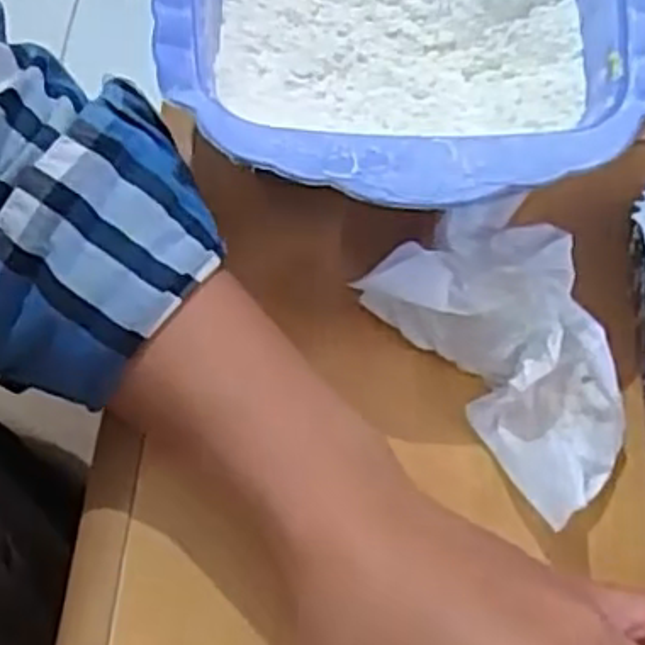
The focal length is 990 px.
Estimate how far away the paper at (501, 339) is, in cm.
33.4
